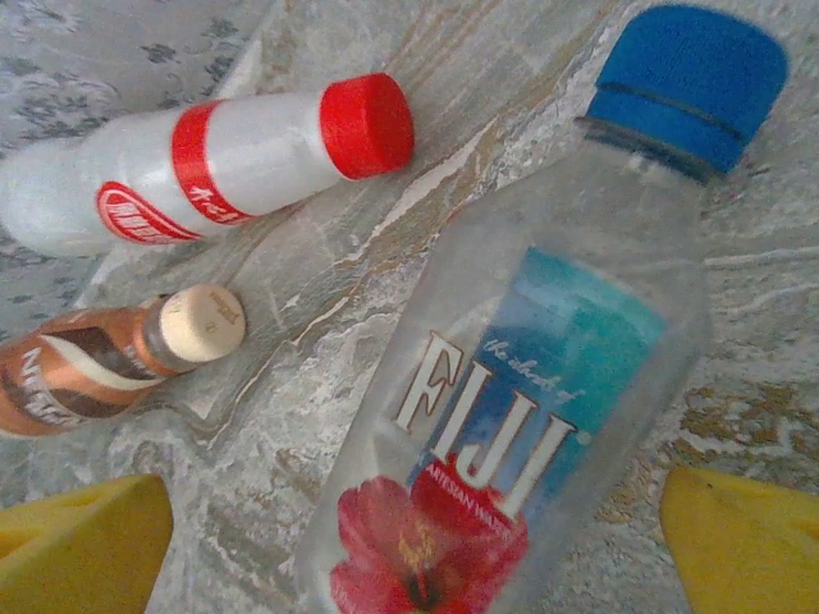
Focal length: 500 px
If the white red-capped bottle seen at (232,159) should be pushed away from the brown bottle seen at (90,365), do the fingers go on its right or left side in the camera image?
left

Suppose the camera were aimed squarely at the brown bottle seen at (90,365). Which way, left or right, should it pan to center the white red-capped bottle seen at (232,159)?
right

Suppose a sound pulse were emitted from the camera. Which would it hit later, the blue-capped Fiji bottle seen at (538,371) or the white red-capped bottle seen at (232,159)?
the white red-capped bottle

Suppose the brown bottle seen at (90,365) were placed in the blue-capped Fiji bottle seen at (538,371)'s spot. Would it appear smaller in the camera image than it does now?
no

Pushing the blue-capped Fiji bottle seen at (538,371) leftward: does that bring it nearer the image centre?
yes

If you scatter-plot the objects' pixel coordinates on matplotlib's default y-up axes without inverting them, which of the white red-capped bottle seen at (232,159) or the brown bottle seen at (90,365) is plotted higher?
the brown bottle

